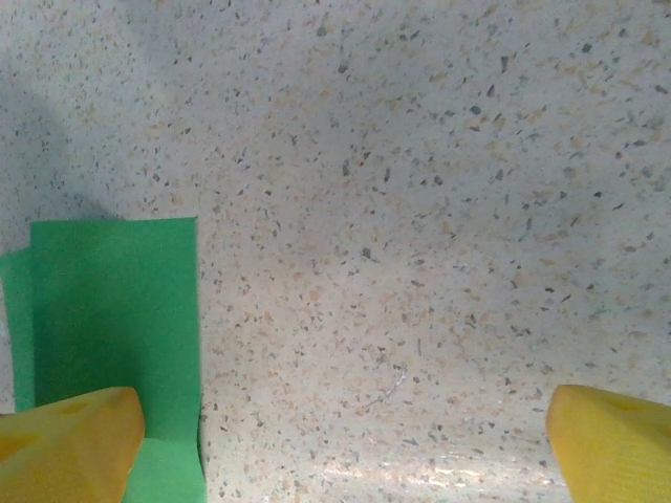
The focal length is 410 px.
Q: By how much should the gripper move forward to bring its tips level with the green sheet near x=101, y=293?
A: Something like 11.4 centimeters.
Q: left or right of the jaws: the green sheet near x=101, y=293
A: My answer: left.
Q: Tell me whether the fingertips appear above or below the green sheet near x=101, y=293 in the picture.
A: The fingertips appear below the green sheet near x=101, y=293 in the picture.
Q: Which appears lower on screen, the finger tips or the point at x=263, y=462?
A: In the picture, the point at x=263, y=462 appears lower than the finger tips.
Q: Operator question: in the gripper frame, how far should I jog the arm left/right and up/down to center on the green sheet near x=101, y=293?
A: You'd move 12.5 centimeters to the left and 4.0 centimeters down.
